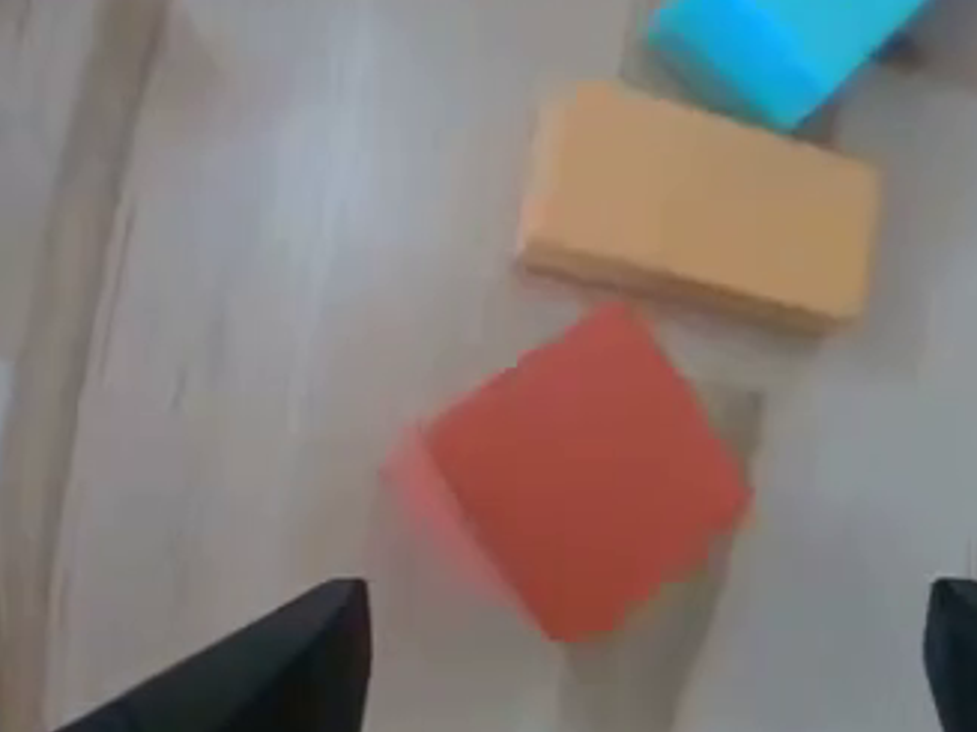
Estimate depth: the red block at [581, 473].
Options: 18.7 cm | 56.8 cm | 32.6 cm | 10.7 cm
10.7 cm
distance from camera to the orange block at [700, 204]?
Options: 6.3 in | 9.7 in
6.3 in
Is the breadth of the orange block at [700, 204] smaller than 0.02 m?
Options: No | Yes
No
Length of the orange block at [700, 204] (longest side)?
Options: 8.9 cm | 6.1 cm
6.1 cm
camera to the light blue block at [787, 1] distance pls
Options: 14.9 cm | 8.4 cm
14.9 cm
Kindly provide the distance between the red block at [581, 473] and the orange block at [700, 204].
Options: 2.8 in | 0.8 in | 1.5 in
2.8 in
